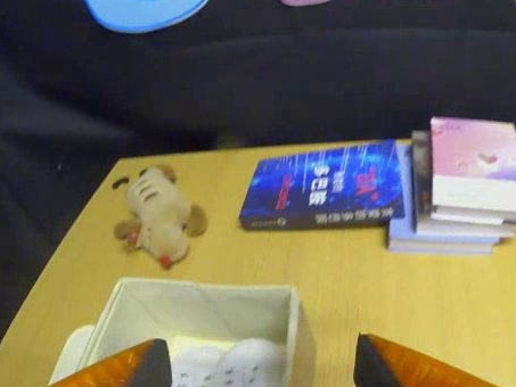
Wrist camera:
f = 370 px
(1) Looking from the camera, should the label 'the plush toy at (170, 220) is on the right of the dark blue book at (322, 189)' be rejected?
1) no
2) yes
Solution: 2)
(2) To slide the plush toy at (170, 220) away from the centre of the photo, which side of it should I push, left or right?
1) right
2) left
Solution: 1)
